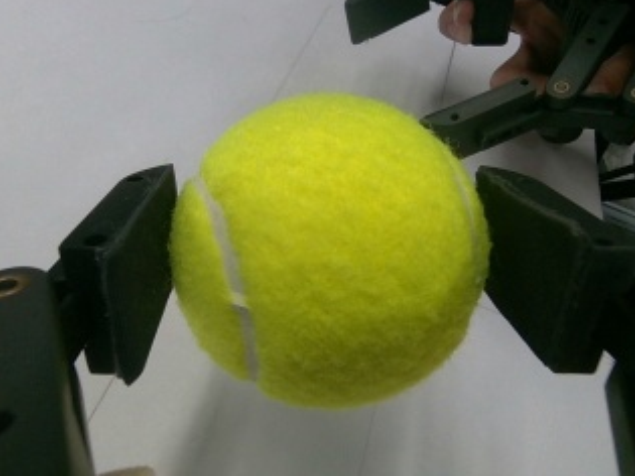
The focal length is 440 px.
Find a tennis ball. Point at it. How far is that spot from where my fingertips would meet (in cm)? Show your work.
Where the fingertips would meet: at (315, 215), depth ~ 10.8 cm
Tennis ball: at (329, 247), depth ~ 6.2 cm
Forward = object depth - fingertip depth = 6.2 - 10.8 = -4.6 cm
Right of the fingertips ~ 0.0 cm
Down from the fingertips ~ 0.6 cm
Distance = sqrt(forward**2 + right**2 + down**2) = sqrt((-4.6)**2 + 0.0**2 + 0.6**2) = 4.6 cm
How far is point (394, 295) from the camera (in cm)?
6.4
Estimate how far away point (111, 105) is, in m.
0.21
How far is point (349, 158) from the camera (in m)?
0.07
